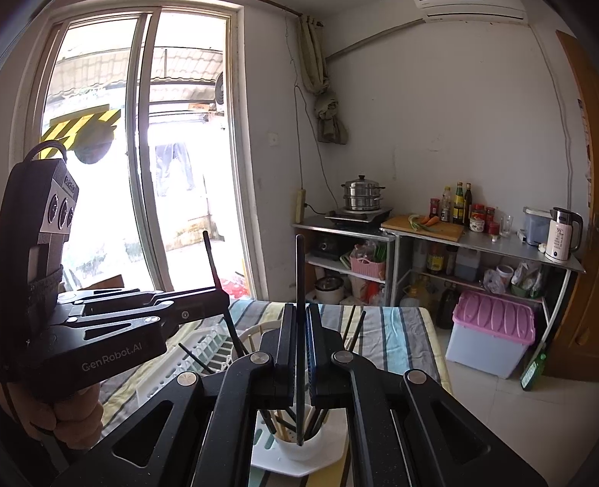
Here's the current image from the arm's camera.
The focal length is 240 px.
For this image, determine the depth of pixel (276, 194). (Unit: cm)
151.2 cm

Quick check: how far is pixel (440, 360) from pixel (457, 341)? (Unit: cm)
89.9 cm

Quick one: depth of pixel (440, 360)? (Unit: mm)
363 mm

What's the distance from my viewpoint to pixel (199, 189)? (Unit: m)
2.918 m

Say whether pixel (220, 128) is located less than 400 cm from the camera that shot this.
yes

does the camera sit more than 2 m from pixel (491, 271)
no

